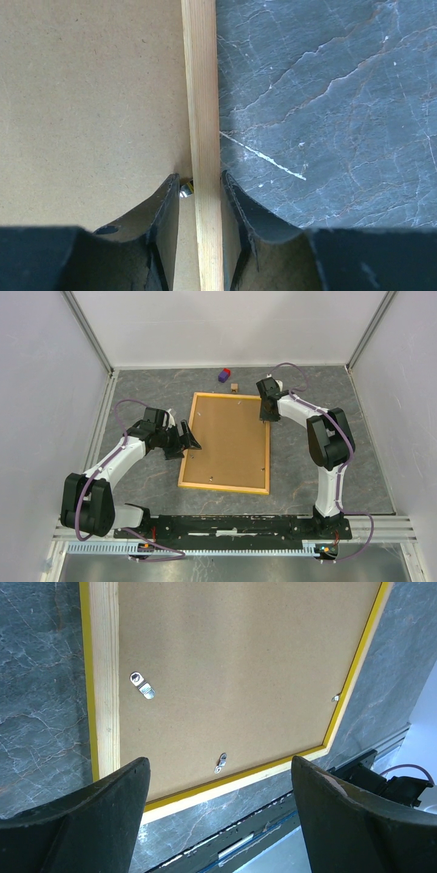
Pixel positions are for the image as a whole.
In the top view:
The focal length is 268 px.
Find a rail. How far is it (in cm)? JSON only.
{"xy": [202, 92], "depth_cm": 14.0}
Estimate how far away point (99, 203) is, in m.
0.17
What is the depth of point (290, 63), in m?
0.14
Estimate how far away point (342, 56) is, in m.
0.14
